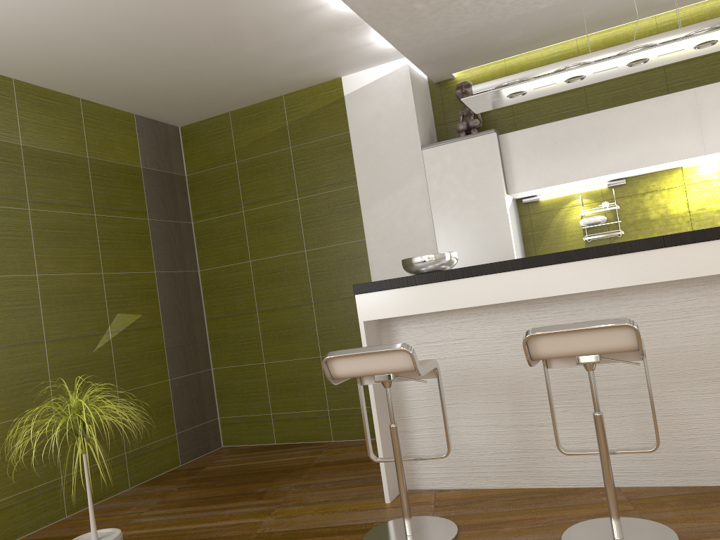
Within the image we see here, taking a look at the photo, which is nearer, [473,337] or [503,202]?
[473,337]

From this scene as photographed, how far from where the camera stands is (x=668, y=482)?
2.86m

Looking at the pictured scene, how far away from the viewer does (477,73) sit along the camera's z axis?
4803mm

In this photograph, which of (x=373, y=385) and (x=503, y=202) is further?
(x=503, y=202)

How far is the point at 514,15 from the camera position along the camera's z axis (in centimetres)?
389

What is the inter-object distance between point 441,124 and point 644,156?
5.07ft

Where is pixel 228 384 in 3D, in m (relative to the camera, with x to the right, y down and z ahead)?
(-1.10, 0.96, 5.21)

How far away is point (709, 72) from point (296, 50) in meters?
2.77

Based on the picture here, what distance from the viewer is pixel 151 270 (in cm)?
480

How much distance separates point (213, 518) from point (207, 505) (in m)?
0.28

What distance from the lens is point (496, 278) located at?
2957 millimetres

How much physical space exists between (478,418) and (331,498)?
3.04 feet

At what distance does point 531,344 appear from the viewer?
230 centimetres

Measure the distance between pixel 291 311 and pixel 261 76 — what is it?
1.79 metres

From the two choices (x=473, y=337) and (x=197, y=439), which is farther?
(x=197, y=439)

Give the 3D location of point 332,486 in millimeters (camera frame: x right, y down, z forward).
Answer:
(-162, 1262, 3641)

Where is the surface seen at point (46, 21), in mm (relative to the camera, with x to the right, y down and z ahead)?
(-1665, -1318, 3307)

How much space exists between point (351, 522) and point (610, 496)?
1.23m

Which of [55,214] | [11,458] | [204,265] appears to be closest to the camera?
[11,458]

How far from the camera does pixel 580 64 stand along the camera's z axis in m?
3.00

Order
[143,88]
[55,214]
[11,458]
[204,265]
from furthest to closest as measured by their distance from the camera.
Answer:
[204,265]
[143,88]
[55,214]
[11,458]

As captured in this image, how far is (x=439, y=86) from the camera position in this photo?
4.93m

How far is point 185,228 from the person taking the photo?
5236mm
